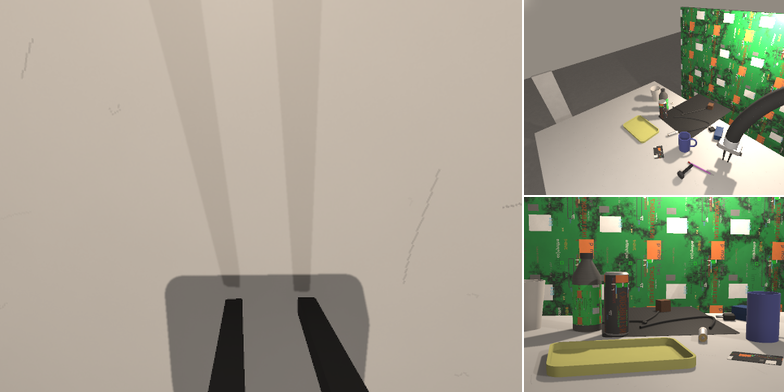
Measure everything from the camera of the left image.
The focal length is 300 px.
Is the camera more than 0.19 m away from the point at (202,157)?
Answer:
no
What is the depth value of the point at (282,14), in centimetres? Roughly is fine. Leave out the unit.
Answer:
8
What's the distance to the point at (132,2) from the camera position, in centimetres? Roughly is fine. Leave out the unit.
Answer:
8
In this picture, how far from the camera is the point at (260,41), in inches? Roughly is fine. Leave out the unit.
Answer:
3
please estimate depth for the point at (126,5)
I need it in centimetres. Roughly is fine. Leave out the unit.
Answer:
8
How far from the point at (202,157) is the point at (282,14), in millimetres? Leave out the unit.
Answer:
46
